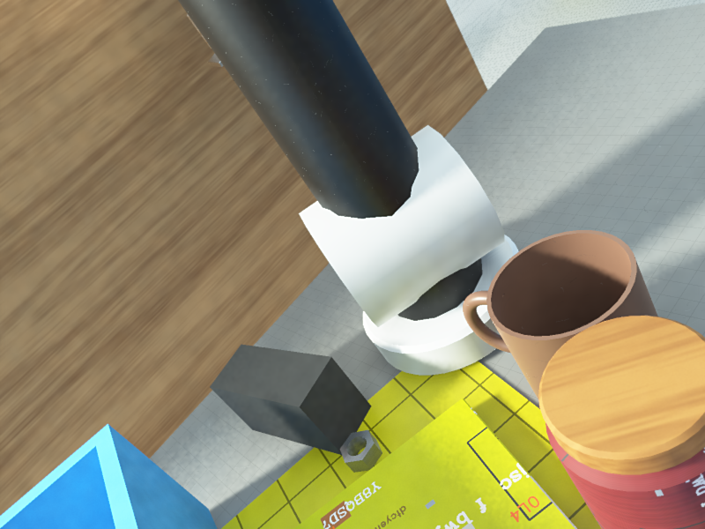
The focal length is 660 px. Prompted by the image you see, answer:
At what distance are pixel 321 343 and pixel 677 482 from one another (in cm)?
40.4

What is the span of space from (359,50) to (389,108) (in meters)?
0.043

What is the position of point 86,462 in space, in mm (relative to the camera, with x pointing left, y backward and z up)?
(188, -469, -140)

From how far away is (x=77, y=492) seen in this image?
1.551 feet

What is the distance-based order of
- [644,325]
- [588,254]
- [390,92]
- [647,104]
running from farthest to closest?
[390,92]
[647,104]
[588,254]
[644,325]

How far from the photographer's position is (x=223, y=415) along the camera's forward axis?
0.628 m

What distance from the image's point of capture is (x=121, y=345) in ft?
2.523

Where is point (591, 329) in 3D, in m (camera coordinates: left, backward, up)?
(-0.112, -0.311, -0.030)

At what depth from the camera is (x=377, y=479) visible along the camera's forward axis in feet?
1.501

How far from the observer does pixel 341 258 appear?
18.26 inches

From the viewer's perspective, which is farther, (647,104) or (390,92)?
(390,92)

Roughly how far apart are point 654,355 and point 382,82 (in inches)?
28.50

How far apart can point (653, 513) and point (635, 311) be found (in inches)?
5.15

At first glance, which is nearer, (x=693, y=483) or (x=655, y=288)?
(x=693, y=483)

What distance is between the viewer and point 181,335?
81.2 cm

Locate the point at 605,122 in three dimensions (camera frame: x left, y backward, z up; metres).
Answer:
(-0.250, -0.656, 0.141)

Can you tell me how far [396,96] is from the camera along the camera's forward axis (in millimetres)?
957

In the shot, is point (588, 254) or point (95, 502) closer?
point (588, 254)

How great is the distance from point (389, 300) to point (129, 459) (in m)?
0.213

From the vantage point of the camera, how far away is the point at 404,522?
1.381 ft

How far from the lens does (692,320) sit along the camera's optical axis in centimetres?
43.9

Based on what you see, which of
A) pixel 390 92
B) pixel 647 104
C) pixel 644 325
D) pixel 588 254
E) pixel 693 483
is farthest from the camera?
pixel 390 92

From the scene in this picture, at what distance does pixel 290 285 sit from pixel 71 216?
29.5 centimetres
